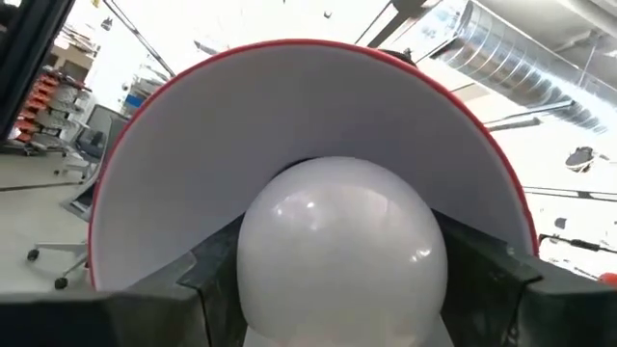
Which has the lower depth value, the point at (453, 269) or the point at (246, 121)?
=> point at (453, 269)
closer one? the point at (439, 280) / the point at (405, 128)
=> point at (439, 280)
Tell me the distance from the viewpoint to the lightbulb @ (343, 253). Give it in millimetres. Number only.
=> 69
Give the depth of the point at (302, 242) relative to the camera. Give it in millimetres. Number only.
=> 70
